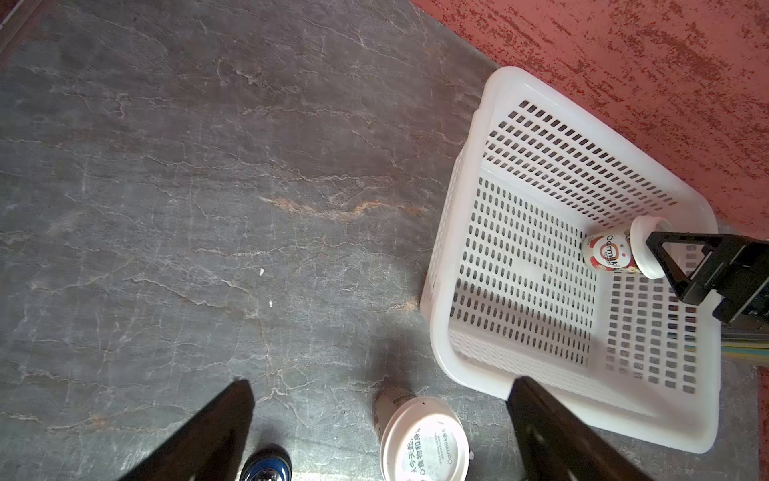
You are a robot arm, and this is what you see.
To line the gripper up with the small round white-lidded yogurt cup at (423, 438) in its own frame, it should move 3.3 cm to the right and 14.3 cm down.
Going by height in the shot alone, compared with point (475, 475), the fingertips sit higher.
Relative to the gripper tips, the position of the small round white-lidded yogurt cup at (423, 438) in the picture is lower.
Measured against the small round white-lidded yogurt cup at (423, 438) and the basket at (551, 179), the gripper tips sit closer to the small round white-lidded yogurt cup.
